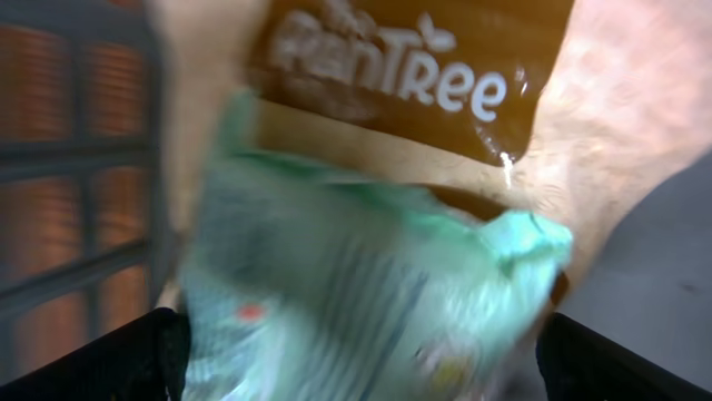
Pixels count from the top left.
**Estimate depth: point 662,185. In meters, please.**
0.090 m

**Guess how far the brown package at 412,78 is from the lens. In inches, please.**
3.1 in

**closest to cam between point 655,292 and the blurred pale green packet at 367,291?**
the blurred pale green packet at 367,291

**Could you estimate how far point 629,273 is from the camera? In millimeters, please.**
104 mm

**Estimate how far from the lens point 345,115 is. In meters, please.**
0.082 m

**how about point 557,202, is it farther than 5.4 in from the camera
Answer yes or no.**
no

